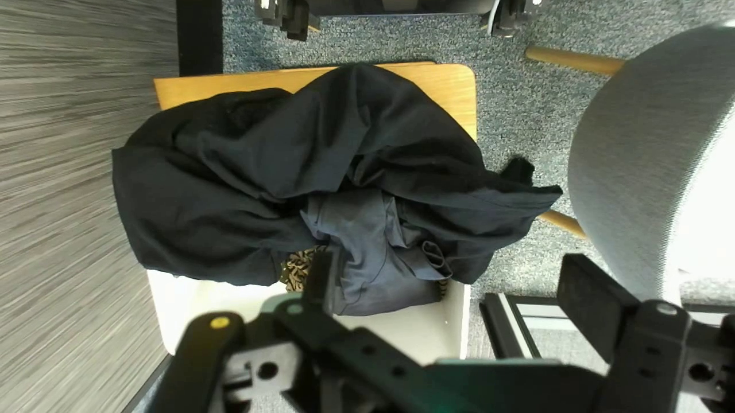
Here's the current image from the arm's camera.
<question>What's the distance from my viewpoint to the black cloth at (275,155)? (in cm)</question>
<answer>39.4</answer>
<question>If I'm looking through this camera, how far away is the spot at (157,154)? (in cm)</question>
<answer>38.1</answer>
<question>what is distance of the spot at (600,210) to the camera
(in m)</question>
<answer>0.617</answer>
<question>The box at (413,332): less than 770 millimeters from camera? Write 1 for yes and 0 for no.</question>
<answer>1</answer>
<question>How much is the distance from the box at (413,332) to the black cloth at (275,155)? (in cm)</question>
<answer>31.9</answer>
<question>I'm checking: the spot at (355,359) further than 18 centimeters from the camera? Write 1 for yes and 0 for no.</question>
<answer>0</answer>
